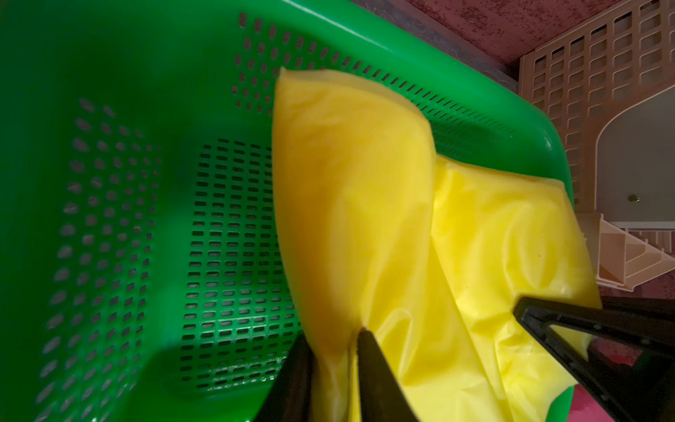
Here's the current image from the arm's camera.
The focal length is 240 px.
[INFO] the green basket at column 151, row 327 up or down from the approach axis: down
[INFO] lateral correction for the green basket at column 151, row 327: left
